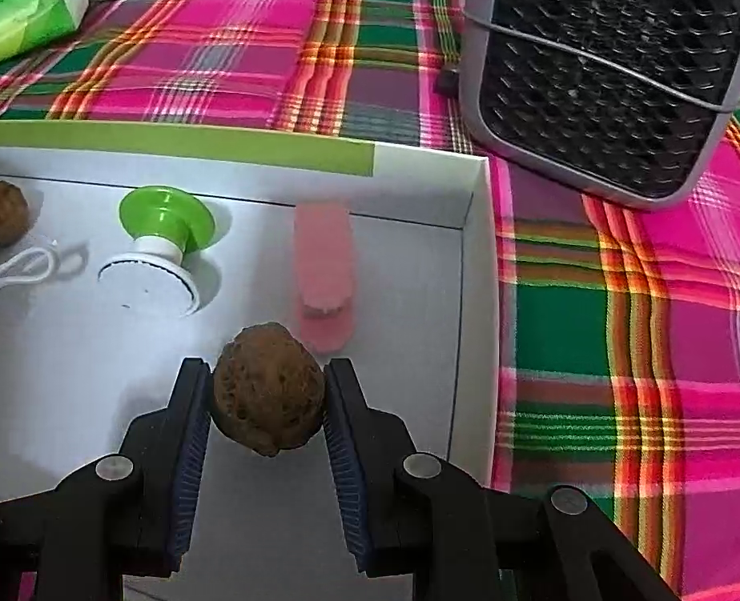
hey which is further back, the spot at pixel (323, 74) or the walnut located at (268, 398)
Answer:
the spot at pixel (323, 74)
Compute the norm of the vector from the spot at pixel (422, 221) to the walnut located at (268, 398).
Answer:
~9.9cm
Tell me the distance from the camera to the spot at pixel (458, 182).
Answer:
~16.0cm
If you stretched a string from the spot at pixel (12, 535) straight to the spot at pixel (42, 65), how long would it be?
Answer:
~30.7cm
